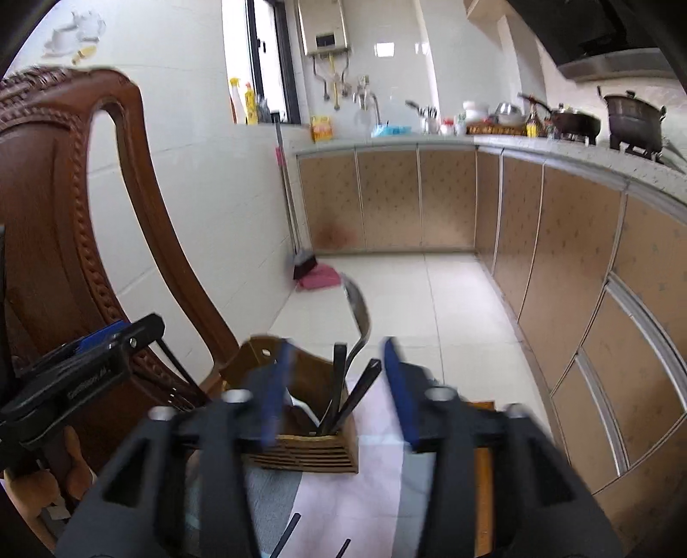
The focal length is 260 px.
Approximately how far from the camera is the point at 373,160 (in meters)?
1.53

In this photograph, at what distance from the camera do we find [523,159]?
795 mm

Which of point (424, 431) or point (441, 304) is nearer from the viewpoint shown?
point (424, 431)

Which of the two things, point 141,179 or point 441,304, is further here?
point 441,304

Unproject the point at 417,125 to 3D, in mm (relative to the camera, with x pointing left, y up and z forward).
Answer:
(-582, 1189, 1726)

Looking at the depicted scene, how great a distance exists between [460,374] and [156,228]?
40.26 inches

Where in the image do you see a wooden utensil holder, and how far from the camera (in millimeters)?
(309,448), 236 millimeters

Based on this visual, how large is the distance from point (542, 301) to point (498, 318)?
14.35 inches

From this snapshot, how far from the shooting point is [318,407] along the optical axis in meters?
0.28

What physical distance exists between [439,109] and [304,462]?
1.94m

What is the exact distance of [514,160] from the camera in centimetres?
87.6

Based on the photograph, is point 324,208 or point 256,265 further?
point 324,208

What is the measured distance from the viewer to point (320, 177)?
165.8 centimetres

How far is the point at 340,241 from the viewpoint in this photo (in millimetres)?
1883

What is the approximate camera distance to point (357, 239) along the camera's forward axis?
184.4cm

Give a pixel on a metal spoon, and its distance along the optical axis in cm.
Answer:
[357,300], 22.4 cm

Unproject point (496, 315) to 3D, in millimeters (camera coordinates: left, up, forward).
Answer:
(-754, -174, 1124)

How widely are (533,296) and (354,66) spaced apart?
6.629 feet

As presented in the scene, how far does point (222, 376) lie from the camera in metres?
0.28
